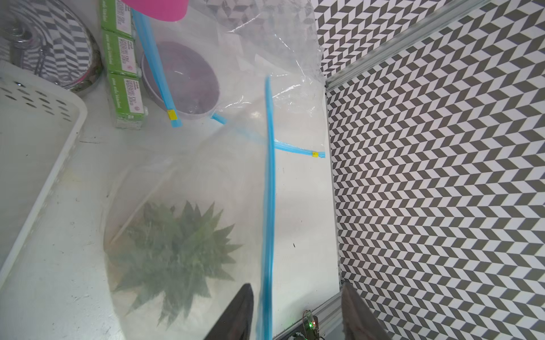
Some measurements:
If the gripper slid straight sideways into the blue zip strip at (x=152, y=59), which side of the blue zip strip, as the camera sees it, would take the hit, left or right? Right
Would a sideways shift to the camera's left take the gripper away from or toward the blue zip strip? Toward
Sliding the green box at (x=116, y=19) straight sideways out of the frame, which way is the shorter trip, right or left? Left
